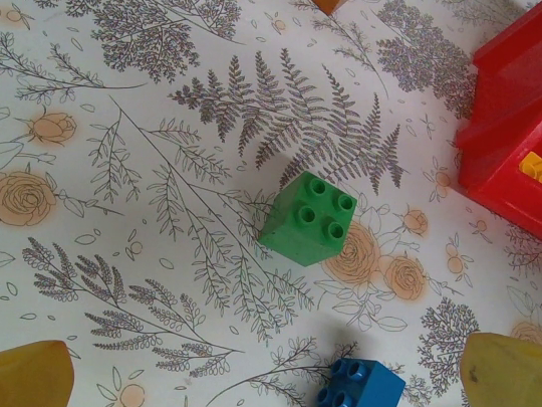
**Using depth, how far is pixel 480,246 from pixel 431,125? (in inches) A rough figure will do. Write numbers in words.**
Four inches

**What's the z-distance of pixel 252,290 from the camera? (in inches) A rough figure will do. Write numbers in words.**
Eight inches

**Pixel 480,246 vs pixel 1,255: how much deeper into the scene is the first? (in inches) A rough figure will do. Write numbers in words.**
Four inches

